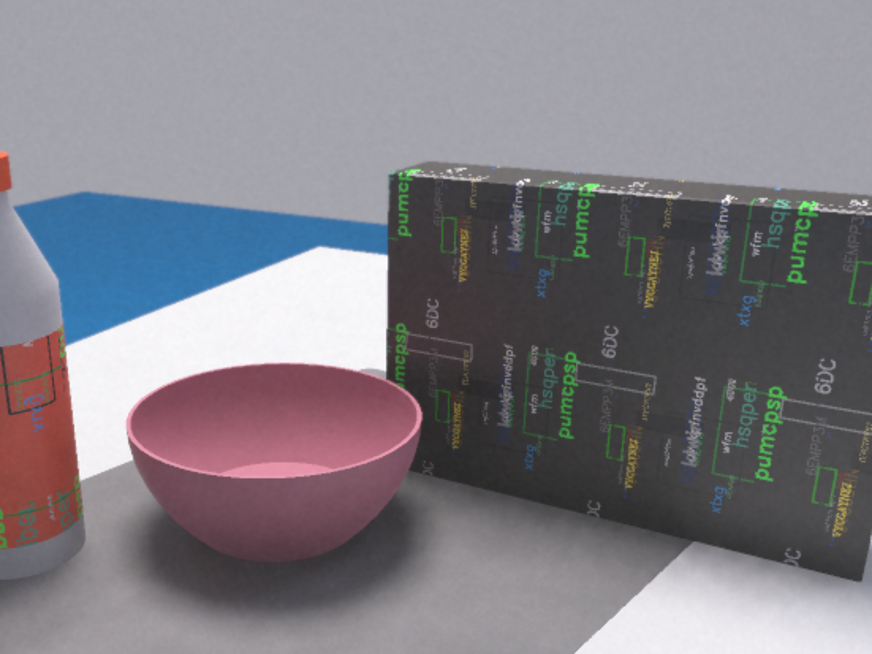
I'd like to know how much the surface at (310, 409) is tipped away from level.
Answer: 67 deg.
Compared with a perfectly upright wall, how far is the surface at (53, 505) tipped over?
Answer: 0 deg.
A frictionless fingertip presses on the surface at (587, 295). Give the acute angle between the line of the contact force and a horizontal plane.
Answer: 0 deg.
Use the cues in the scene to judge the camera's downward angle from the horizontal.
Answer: 18 deg.
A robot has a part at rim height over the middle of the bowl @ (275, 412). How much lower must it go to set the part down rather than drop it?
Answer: 4.7 centimeters.
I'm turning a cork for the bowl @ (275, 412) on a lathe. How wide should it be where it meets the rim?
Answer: 13.1 centimeters.
